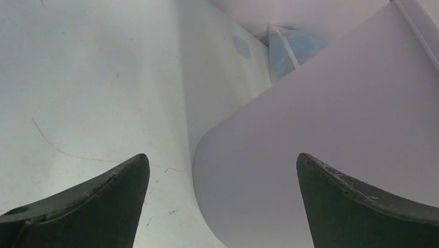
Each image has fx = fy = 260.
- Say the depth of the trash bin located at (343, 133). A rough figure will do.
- ~21 centimeters.
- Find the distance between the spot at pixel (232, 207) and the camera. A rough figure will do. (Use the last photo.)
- ~29 centimeters.
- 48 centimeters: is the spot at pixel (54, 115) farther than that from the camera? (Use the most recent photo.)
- No.
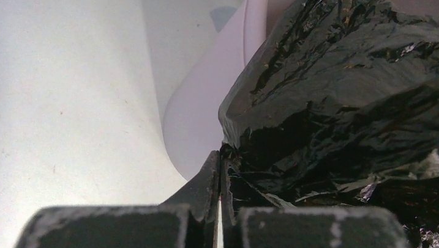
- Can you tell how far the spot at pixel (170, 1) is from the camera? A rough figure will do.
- ~40 centimeters.
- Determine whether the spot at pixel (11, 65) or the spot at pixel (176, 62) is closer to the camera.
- The spot at pixel (11, 65).
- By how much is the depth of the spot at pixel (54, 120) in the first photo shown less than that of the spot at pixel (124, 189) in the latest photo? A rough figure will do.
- 9 centimeters.
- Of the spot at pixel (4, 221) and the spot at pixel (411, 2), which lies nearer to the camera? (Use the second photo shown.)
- The spot at pixel (411, 2).
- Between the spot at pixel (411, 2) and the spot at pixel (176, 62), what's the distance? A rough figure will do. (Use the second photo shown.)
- ~28 centimeters.
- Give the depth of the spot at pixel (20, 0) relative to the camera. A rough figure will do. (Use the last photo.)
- ~31 centimeters.
